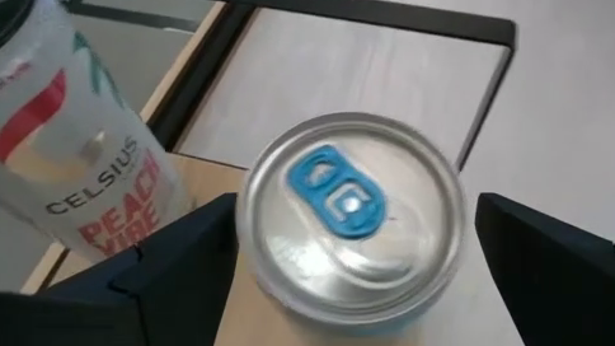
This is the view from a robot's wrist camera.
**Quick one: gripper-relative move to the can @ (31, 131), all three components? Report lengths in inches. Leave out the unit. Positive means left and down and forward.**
(3.5, -0.8, 0.3)

